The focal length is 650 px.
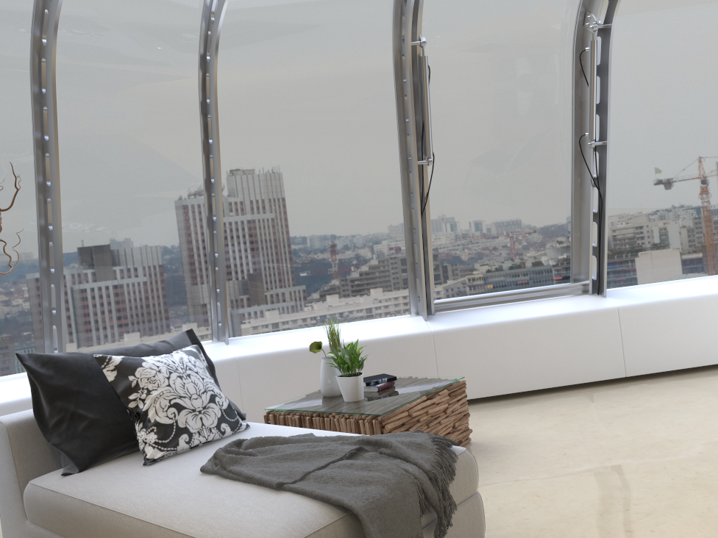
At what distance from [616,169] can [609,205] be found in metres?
0.31

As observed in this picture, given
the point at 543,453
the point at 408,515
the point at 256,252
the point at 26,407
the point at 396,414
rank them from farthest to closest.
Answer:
1. the point at 256,252
2. the point at 26,407
3. the point at 543,453
4. the point at 396,414
5. the point at 408,515

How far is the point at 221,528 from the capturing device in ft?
6.84

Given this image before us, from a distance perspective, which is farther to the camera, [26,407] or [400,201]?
[400,201]

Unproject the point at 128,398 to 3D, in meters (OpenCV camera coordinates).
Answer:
(-1.07, 0.60, 3.02)

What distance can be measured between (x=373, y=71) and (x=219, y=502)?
3.70 m

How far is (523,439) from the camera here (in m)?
4.12

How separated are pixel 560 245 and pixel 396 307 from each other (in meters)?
1.52

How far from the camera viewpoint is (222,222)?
4.97 metres

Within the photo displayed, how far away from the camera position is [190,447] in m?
3.05

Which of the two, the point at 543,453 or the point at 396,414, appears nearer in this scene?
the point at 396,414

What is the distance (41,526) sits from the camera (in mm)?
2889

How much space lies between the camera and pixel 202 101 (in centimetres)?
493

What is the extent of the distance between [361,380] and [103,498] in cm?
167

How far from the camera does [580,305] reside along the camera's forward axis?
17.7 ft

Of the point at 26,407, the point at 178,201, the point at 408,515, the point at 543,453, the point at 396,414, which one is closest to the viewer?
the point at 408,515

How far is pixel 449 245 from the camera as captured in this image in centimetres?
555

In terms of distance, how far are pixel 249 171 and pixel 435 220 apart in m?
1.58

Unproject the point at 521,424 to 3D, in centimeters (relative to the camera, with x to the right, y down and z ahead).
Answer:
(112, 107, 448)

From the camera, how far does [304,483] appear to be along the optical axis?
91.6 inches

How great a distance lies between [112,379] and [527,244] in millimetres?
3742

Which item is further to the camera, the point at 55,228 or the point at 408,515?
the point at 55,228

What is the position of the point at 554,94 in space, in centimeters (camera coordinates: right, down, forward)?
(158, -142, 531)
